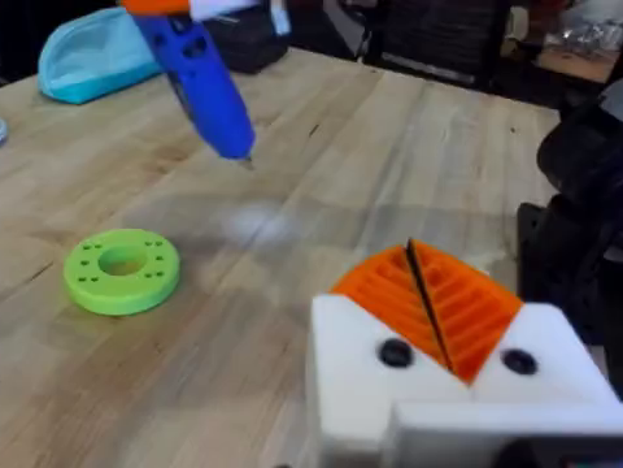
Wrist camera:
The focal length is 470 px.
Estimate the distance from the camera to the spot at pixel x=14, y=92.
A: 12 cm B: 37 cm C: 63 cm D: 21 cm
C: 63 cm
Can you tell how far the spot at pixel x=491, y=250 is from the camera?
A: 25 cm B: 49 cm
B: 49 cm
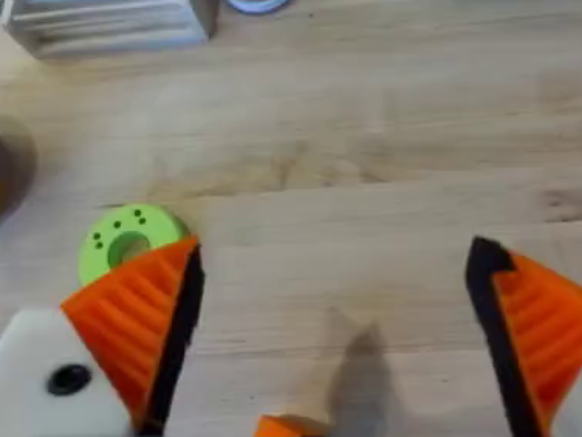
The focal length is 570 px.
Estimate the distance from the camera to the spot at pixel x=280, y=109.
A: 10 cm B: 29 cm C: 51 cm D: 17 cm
C: 51 cm
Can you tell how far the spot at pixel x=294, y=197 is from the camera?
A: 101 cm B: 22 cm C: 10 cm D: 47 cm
D: 47 cm
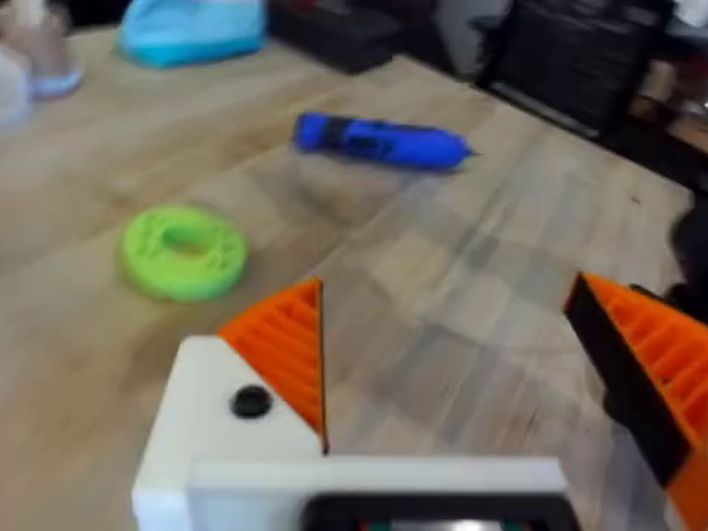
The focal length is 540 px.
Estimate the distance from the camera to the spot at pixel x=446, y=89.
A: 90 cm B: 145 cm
A: 90 cm
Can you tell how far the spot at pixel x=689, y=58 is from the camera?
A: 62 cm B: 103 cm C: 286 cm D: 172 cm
D: 172 cm
